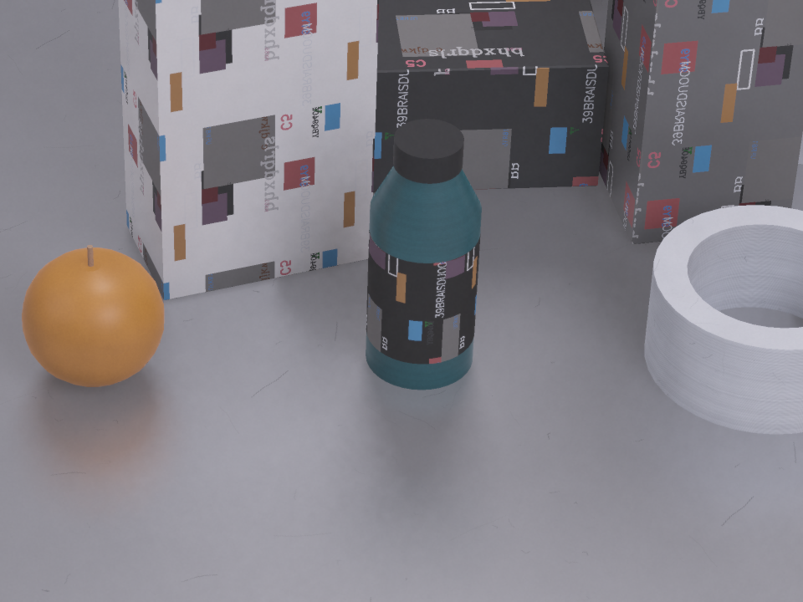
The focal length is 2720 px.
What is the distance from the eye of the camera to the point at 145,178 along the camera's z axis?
48.92 inches

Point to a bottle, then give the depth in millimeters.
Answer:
[423, 261], 1169 millimeters

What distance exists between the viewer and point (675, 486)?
3.831ft

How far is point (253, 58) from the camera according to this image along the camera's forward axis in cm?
119.4

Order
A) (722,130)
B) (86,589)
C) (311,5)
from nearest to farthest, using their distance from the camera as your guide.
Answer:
(86,589) < (311,5) < (722,130)

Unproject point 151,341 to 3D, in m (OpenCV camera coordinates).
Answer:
(-0.109, 0.018, 1.189)

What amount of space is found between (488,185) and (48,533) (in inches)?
12.50

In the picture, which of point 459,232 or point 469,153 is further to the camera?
point 469,153

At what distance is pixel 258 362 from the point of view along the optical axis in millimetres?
1225

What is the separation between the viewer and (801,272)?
1249 millimetres

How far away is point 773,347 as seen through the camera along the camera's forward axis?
116.8 cm

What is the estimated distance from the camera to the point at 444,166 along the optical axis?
1152mm

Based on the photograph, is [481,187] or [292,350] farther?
[481,187]

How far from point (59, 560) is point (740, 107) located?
1.269 ft

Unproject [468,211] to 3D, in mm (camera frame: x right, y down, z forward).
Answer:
(29, -38, 1169)

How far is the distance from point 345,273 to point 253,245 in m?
0.05

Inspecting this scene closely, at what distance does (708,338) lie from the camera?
1177 mm

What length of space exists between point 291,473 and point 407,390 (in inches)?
3.00
